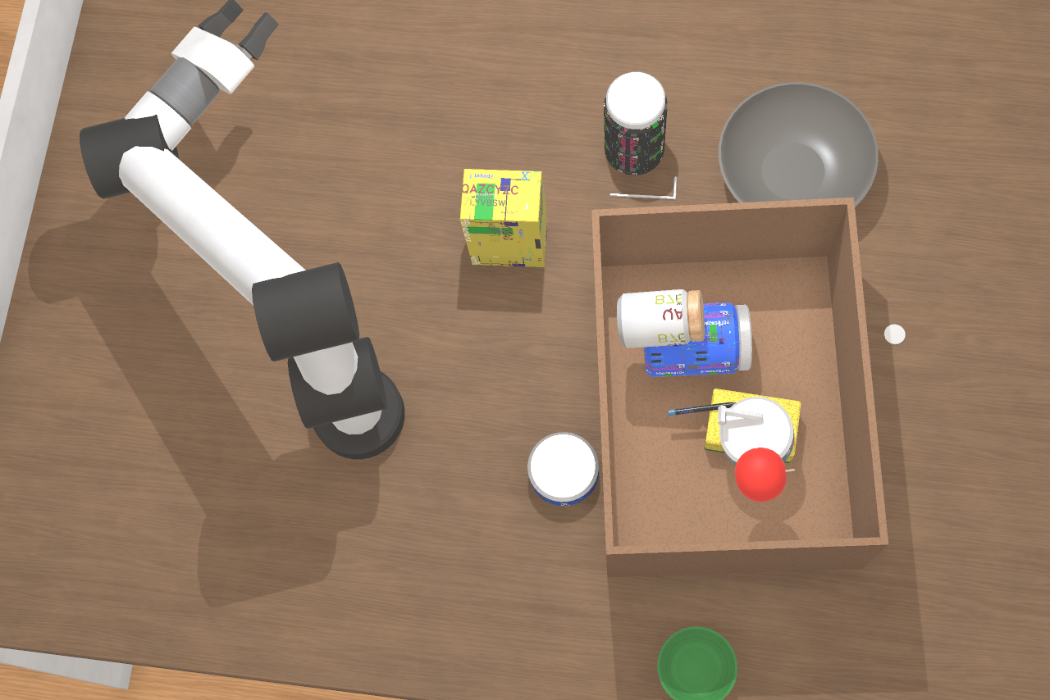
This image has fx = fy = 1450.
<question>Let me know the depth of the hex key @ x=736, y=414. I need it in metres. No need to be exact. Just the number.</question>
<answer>1.7</answer>
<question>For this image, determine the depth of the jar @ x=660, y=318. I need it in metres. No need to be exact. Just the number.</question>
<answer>1.6</answer>
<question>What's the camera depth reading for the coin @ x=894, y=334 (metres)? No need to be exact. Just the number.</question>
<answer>1.8</answer>
